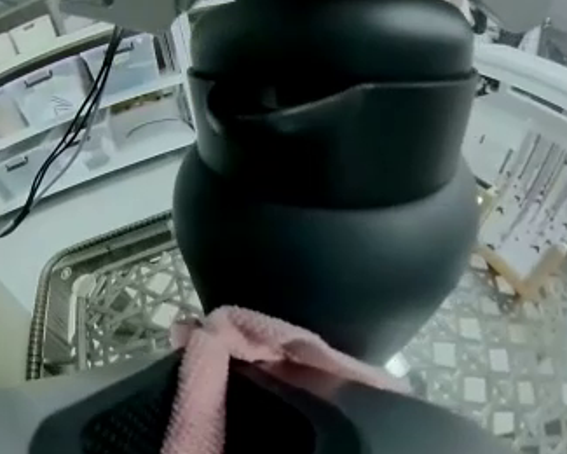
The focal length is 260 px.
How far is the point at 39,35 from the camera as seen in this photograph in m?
0.818

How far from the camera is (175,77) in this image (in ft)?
4.567

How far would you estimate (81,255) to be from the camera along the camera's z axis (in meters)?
0.263

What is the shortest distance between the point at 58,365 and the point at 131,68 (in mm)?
1592

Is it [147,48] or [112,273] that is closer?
[112,273]

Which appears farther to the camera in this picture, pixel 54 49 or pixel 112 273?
pixel 54 49

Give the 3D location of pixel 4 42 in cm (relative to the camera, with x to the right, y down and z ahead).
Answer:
(-140.9, -103.3, 70.3)

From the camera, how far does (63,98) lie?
1.056m

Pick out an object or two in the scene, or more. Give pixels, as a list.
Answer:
- pink cloth (208,421)
- dark grey kettle (330,159)

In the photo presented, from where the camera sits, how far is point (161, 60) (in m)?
1.386

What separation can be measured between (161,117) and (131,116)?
26.6cm

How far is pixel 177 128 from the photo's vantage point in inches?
73.14

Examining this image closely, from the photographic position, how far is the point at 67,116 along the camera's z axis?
111.8 centimetres

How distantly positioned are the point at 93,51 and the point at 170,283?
156.6 cm

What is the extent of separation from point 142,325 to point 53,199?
1.888 metres

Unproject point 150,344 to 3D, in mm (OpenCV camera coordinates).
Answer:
(-116, 111, 208)

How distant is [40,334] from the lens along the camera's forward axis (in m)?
0.181
